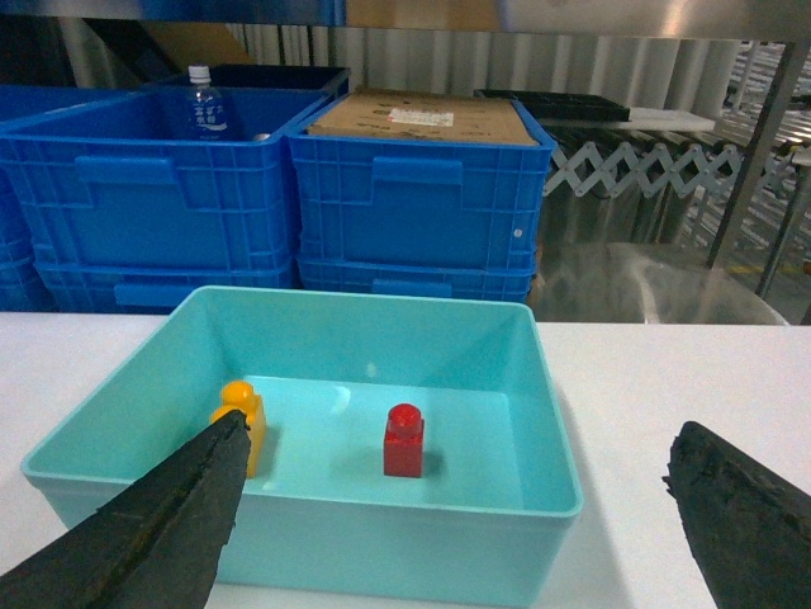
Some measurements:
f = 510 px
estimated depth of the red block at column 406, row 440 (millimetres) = 389
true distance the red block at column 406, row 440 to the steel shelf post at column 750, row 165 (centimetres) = 99.3
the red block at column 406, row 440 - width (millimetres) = 31
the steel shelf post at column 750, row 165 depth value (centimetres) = 100.7
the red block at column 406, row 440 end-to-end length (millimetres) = 59
